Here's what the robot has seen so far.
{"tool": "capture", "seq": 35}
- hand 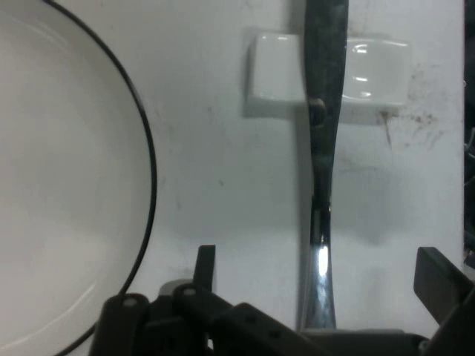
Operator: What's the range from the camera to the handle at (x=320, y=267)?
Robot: 22.1cm
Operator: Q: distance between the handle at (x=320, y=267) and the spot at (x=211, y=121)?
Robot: 9.0cm
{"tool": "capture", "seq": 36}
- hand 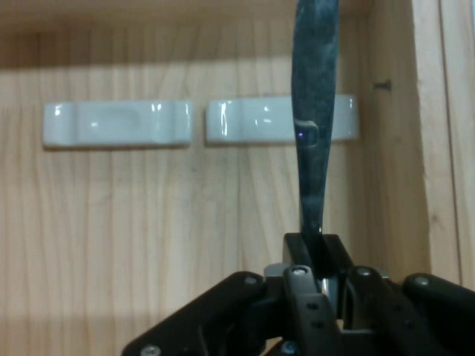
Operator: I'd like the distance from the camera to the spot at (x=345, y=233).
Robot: 34.6cm
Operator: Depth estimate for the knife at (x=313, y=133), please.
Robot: 17.5cm
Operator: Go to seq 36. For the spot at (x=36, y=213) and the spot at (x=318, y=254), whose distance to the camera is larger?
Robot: the spot at (x=36, y=213)
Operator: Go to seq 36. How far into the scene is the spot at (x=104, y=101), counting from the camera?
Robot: 36.3cm
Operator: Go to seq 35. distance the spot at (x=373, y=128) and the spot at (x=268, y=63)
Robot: 6.1cm
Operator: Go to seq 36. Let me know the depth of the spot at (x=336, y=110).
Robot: 34.9cm
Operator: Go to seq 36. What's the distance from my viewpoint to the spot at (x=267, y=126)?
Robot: 35.2cm
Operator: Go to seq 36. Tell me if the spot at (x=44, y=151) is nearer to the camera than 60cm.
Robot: yes
